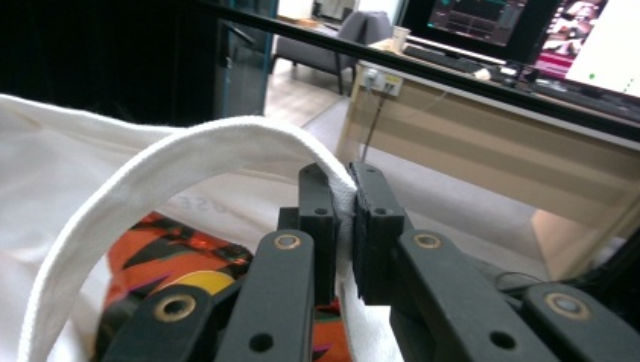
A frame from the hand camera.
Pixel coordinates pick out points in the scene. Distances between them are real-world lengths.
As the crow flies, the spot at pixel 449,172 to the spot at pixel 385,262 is 152 centimetres.
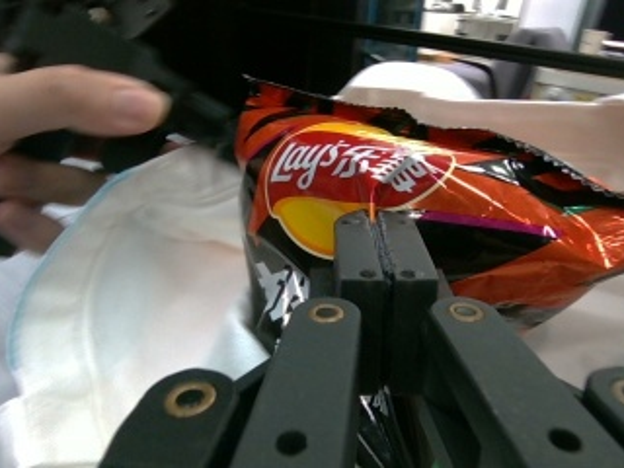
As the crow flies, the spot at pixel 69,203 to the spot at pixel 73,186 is 1 centimetre.
